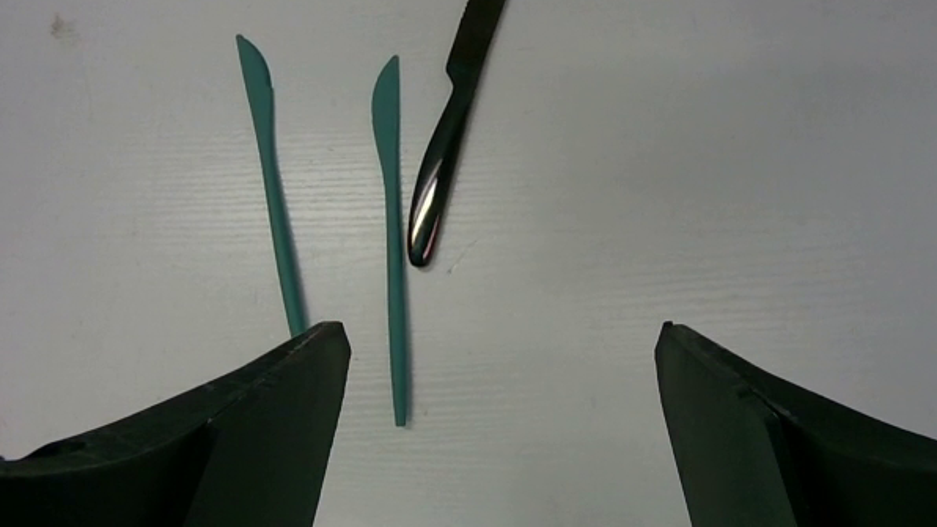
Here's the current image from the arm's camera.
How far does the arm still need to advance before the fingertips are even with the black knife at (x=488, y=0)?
22.6 centimetres.

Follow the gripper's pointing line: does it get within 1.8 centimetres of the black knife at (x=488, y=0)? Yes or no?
No.

